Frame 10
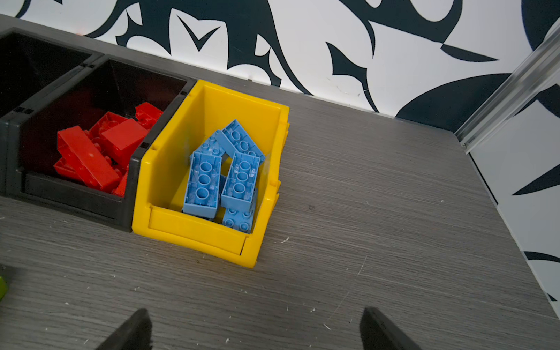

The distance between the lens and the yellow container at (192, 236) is 21.0 cm.
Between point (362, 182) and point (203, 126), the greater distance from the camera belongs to point (362, 182).
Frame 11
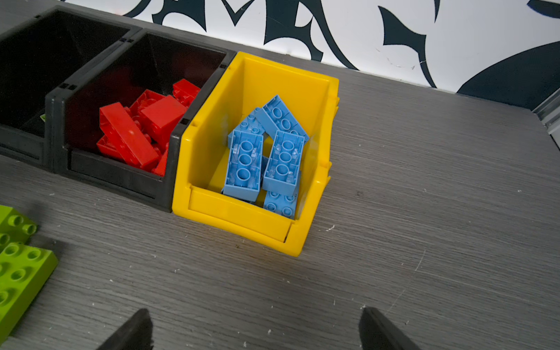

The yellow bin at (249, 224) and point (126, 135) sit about 14.1 cm from each other.
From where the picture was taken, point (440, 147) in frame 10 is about 48.1 cm away.
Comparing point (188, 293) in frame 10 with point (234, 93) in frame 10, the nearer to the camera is point (188, 293) in frame 10.
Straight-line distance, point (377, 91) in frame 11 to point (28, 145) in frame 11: 47.0 cm.
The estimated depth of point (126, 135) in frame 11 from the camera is 21.2 cm.
